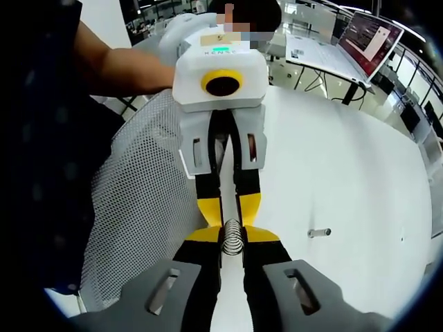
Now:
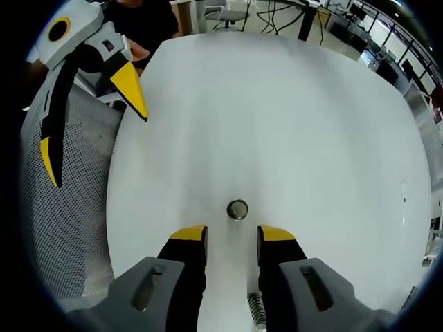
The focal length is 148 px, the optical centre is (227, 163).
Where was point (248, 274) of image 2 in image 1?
hidden
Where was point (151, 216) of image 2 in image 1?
hidden
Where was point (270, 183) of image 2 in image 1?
[327, 222]
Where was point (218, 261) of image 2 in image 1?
hidden
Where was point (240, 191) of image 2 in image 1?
[312, 226]
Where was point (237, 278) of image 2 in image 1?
hidden
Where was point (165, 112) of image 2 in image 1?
[267, 165]
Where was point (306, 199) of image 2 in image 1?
[342, 233]
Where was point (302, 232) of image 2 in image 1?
[337, 251]
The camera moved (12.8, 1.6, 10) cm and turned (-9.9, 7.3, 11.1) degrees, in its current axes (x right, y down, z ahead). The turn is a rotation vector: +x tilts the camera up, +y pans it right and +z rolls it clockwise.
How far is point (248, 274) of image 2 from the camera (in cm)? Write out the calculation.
Same point in image 1: hidden, so can't triangulate
Depth ≈ 12.4 cm
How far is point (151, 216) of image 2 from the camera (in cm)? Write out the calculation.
Same point in image 1: hidden, so can't triangulate
Depth ≈ 14.6 cm
